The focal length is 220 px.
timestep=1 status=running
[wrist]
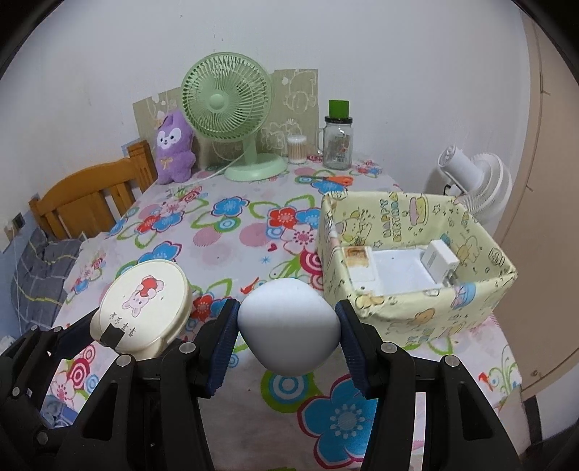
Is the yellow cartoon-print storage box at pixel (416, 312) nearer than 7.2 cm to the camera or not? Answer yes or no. no
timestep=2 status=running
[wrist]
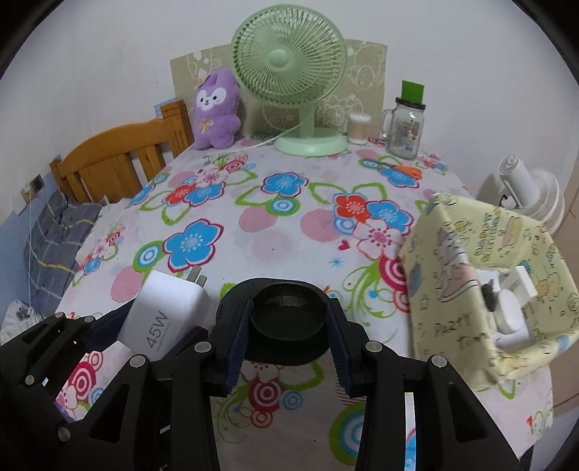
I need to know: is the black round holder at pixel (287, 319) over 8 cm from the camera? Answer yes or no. yes
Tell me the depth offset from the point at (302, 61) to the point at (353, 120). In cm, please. 18.7
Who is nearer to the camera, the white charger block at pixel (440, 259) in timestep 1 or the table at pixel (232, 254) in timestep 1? white charger block
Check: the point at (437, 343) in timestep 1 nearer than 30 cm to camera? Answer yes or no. yes
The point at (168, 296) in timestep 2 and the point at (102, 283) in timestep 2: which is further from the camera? point at (102, 283) in timestep 2
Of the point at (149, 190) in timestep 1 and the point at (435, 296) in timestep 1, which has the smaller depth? point at (435, 296) in timestep 1
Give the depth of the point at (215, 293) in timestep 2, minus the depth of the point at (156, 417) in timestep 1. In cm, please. 16.0
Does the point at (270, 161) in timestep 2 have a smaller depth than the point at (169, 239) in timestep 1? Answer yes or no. no
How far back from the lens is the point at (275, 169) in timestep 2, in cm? 40.5
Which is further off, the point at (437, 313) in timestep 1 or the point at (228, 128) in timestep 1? point at (228, 128) in timestep 1
